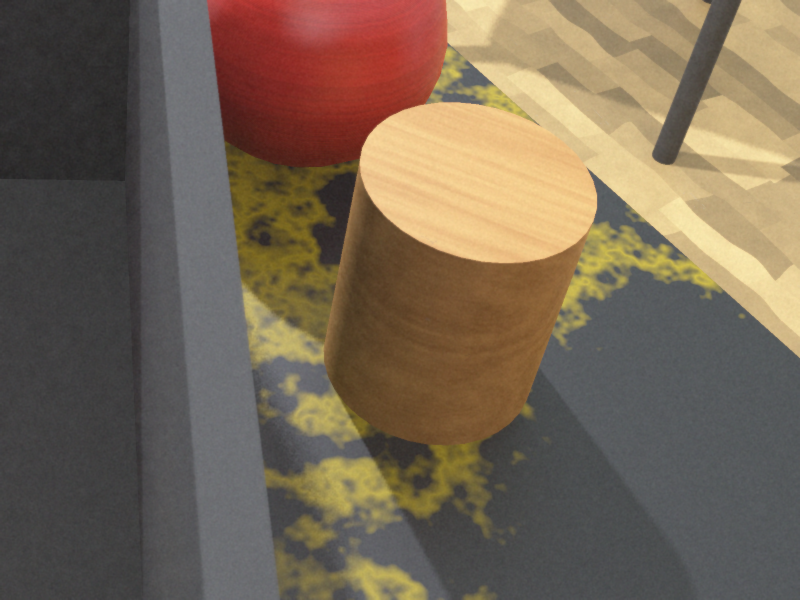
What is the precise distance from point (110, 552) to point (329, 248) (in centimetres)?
10.9

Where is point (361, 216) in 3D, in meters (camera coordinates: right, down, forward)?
(-0.008, -0.018, 0.277)

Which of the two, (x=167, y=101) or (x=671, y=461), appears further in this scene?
(x=671, y=461)

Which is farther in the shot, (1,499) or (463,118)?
(463,118)

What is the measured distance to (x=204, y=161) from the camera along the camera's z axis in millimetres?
178

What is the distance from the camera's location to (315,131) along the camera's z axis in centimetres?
33.0

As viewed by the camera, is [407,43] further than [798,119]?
No

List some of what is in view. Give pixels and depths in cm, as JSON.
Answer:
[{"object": "cylinder", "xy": [454, 269], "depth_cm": 26.5}]

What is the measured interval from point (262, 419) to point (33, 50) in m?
0.103

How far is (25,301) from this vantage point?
310 mm

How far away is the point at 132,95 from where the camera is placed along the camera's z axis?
0.296m

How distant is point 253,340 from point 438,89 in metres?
0.122

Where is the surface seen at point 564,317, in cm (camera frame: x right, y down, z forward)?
(4.3, 0.5, 34.2)

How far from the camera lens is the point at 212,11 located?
321 millimetres

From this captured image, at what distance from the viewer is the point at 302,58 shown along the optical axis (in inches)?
12.48

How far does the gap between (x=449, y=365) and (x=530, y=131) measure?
56 mm

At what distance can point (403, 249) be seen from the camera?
0.878 feet

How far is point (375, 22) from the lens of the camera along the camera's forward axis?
320 mm
